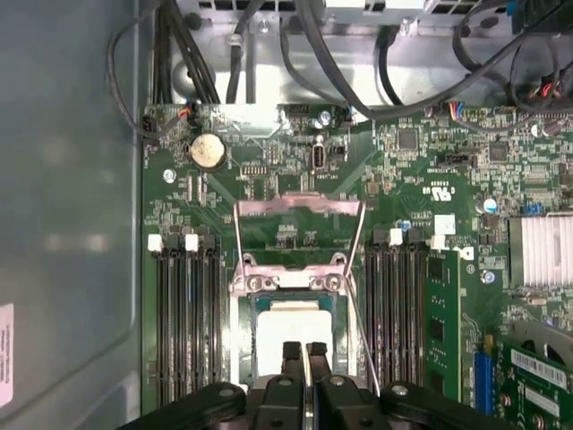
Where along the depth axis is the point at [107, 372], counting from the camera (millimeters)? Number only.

173

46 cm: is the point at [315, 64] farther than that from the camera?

Nope.

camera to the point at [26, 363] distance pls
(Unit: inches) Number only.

4.5

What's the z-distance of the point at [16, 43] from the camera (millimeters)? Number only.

104

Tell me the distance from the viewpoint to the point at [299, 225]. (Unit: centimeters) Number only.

21.6

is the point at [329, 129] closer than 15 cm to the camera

Nope.

